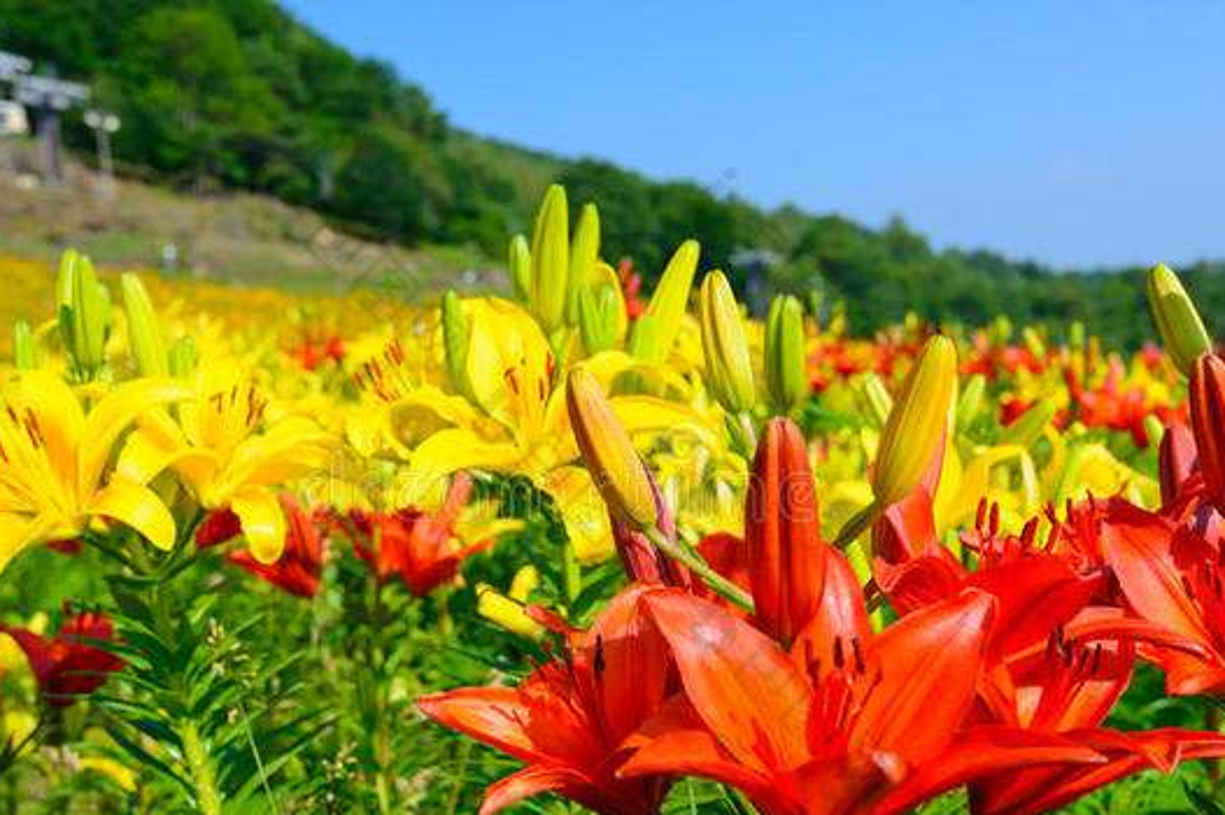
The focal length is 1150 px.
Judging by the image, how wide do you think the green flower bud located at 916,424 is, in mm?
19

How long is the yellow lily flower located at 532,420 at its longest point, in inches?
5.8

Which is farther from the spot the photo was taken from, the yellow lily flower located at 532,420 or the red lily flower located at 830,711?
yellow lily flower

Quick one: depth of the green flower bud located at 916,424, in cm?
38.5

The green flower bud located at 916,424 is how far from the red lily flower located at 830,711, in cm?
10.9

